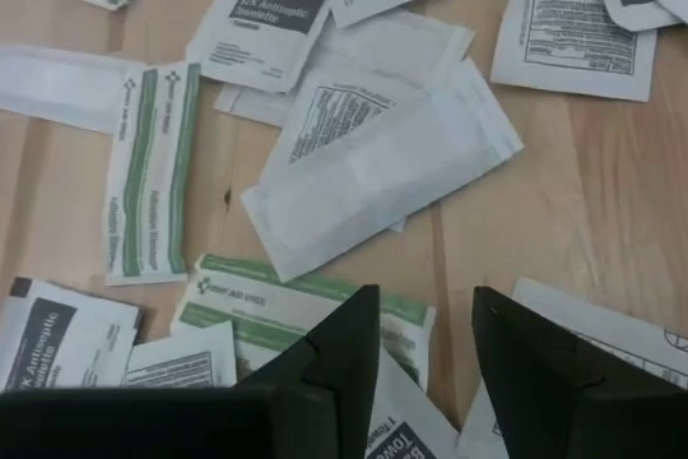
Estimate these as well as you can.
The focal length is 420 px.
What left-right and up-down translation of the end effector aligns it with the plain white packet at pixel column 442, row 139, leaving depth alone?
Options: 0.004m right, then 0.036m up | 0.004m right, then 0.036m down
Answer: 0.004m right, then 0.036m up
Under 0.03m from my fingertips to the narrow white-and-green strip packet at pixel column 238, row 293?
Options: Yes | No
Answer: No
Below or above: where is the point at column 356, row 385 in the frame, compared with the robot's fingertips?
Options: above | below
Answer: below
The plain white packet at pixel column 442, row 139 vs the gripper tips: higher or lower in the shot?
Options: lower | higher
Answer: higher
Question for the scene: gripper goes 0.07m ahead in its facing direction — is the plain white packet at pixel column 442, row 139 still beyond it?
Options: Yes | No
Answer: No
